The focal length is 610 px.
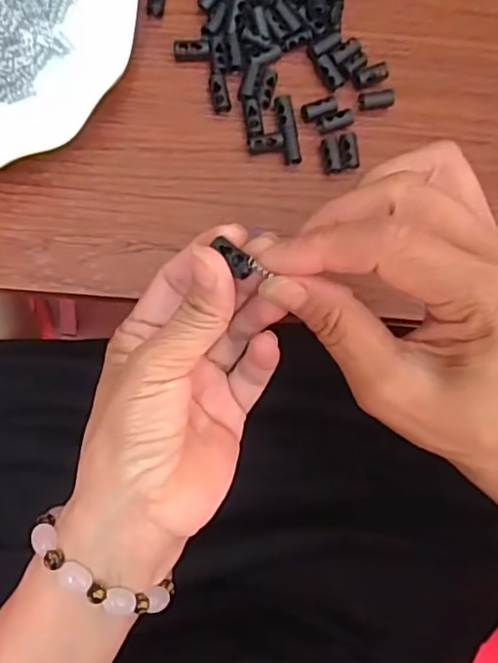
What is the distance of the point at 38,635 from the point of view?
0.786 feet

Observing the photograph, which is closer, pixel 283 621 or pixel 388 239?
pixel 388 239

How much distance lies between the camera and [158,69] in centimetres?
33.3

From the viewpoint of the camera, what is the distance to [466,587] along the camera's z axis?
418 mm

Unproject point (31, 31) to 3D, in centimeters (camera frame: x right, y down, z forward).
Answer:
(-11.2, -15.3, 31.5)

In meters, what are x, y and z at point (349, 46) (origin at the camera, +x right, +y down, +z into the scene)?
(0.054, -0.155, 0.347)

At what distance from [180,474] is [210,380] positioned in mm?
53

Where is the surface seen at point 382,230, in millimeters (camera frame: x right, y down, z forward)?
(44, -33, 207)

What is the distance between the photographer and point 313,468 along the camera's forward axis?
16.34 inches

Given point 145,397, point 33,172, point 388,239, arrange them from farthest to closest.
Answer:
1. point 33,172
2. point 145,397
3. point 388,239

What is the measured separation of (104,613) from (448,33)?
1.180 ft

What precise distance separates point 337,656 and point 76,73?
0.383 meters

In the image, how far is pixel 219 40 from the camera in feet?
1.093

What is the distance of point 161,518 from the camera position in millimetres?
238

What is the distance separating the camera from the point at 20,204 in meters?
0.310

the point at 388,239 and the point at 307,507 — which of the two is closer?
the point at 388,239

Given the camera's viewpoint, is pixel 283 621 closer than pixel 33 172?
No

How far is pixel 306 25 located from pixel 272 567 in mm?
330

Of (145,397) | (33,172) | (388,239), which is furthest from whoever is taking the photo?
(33,172)

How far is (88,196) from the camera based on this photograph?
317 mm

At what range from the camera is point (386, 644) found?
40.1 cm

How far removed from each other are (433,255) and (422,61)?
0.207 m

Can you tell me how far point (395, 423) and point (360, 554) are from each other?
0.215 m
